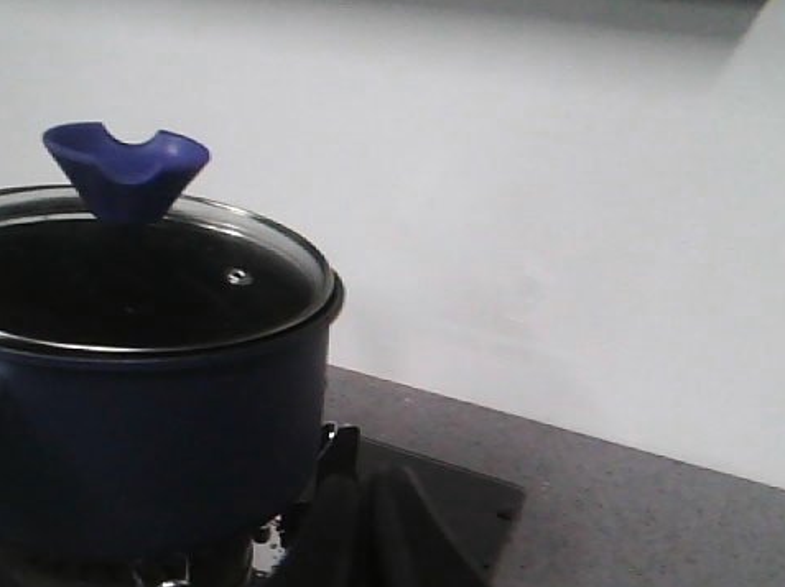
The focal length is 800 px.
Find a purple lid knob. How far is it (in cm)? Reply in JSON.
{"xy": [129, 181], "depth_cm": 29.5}
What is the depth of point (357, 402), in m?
0.562
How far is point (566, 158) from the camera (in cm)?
49.8
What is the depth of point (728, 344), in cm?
49.6
